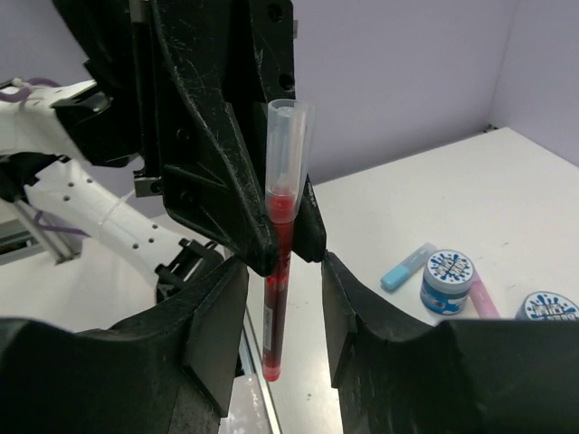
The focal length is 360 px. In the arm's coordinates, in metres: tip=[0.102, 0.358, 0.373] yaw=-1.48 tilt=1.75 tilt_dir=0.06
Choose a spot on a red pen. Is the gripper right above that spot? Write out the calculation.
Red pen: at (290, 117)
Spot straight below the gripper: (283, 259)
Gap right in the picture ≈ 0.013 m
Gap up in the picture ≈ -0.009 m, after correcting for the viewing angle (in raw pixels, the point is above the landing spot)
Picture right, in the arm's axes = (cos(yaw), sin(yaw)) = (cos(-1.48), sin(-1.48)) = (0.091, -0.996)
Picture up, in the arm's axes = (-sin(yaw), cos(yaw)) = (0.996, 0.091)
Move = gap right × picture right + gap up × picture up = 0.013 × (0.091, -0.996) + (-0.009) × (0.996, 0.091) = (-0.008, -0.014) m
Goal = tip + move = (0.102, 0.358) + (-0.008, -0.014) = (0.094, 0.344) m
Length of the move = √((-0.008)² + (-0.014)²) = 0.016 m
Lined up (within 0.02 m)? 0.016 < 0.02, so yes
